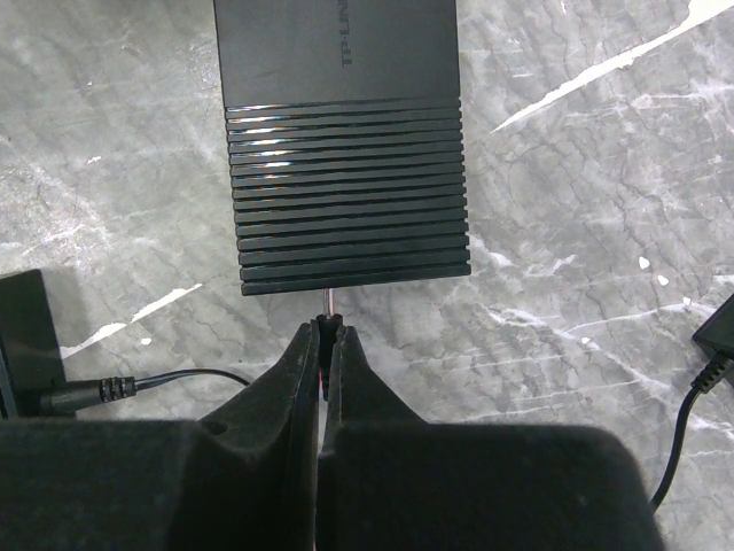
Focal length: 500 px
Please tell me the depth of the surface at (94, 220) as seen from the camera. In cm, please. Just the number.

15.2

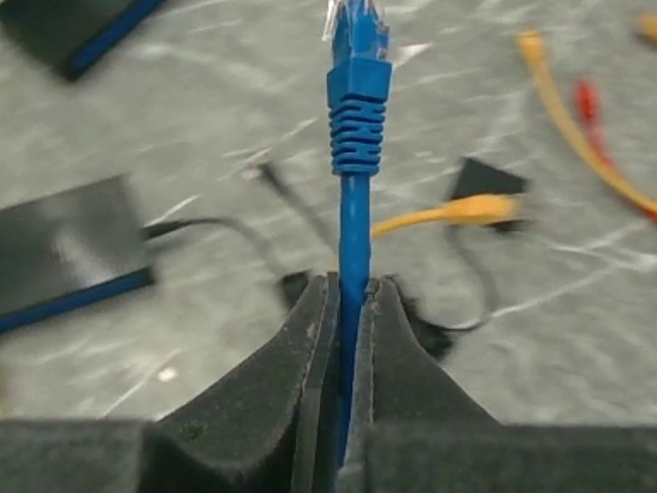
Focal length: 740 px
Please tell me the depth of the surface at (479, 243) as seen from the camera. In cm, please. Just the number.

50.2

